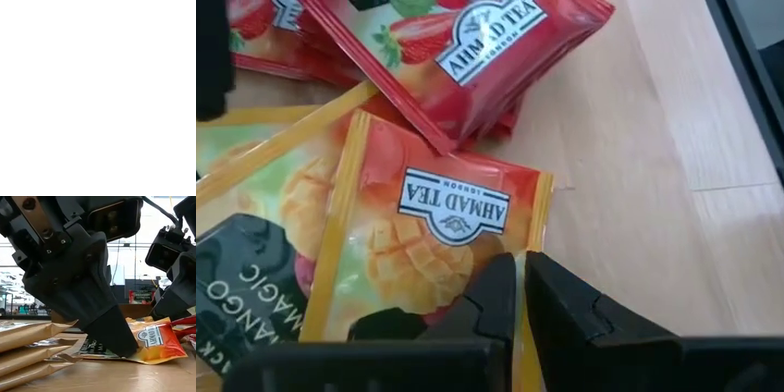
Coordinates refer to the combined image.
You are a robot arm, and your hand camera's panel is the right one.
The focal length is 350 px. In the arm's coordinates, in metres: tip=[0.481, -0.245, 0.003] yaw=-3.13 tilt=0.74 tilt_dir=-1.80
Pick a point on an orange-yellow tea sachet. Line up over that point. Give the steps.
Orange-yellow tea sachet: pixel (432, 235)
Going straight down, the gripper lands at: (516, 262)
Gap right in the image: about -0.027 m
Gap up in the image: about 0.003 m
Image right, in the arm's axes = (cos(yaw), sin(yaw)) = (cos(-3.13), sin(-3.13)) = (-1.000, -0.012)
Image up, in the arm's axes = (-sin(yaw), cos(yaw)) = (0.012, -1.000)
Move = gap right * image right + gap up * image up = -0.027 * (-1.000, -0.012) + 0.003 * (0.012, -1.000) = (0.027, -0.003) m
Goal = tip + move = (0.481, -0.245) + (0.027, -0.003) = (0.508, -0.248) m
Length of the move = sqrt(0.027^2 + (-0.003)^2) = 0.027 m
Already lined up (within 0.02 m)? 0.027 >= 0.02, so no
